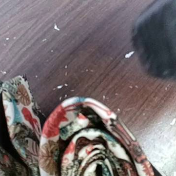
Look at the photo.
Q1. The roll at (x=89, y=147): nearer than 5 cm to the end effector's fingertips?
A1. Yes

